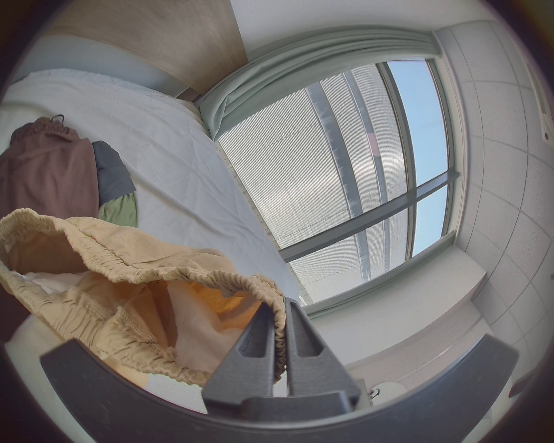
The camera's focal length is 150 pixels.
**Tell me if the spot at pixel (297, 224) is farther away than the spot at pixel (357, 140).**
Yes.

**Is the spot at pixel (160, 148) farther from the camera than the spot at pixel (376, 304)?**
No.

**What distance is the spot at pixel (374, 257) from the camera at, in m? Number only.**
1.65

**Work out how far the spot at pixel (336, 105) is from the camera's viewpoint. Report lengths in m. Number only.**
0.94

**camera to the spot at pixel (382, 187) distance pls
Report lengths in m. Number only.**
1.32

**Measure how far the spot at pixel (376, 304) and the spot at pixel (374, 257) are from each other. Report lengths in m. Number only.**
0.64

